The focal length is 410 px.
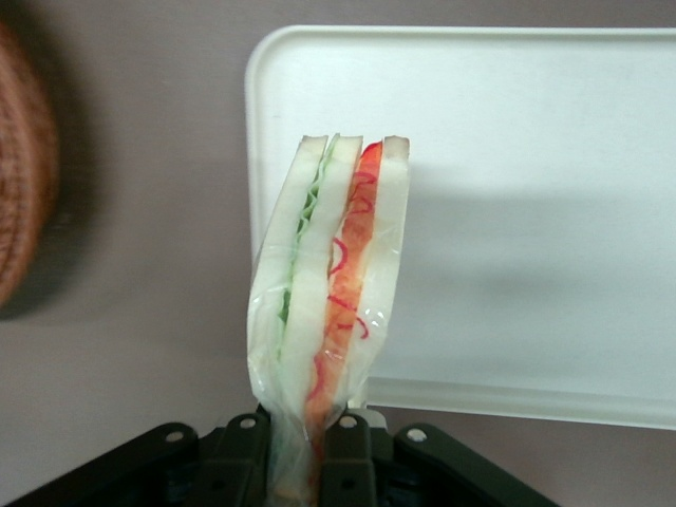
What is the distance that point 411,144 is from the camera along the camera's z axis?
26.9 centimetres

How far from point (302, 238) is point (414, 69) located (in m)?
0.17

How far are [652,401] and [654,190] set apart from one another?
165mm

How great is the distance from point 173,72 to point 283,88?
0.247ft

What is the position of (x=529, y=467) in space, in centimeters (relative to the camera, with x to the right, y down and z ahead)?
(15.9, 17.5, 34.3)

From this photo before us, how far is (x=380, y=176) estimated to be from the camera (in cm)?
15.6

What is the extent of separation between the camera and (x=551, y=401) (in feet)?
1.05

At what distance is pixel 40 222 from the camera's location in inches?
10.12

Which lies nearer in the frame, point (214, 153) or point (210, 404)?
point (214, 153)

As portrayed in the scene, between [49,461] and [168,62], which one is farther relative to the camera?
[49,461]

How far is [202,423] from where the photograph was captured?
14.30 inches

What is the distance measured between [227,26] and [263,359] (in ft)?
0.75

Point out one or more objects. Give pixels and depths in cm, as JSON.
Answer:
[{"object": "sandwich", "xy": [330, 285], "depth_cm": 12.9}]

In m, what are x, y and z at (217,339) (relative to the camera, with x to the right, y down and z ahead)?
(-0.101, 0.066, 0.334)

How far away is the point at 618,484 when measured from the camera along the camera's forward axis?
339 millimetres

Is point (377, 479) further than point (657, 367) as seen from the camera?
No

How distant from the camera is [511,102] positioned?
25.5cm

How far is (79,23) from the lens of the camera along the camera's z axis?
265mm
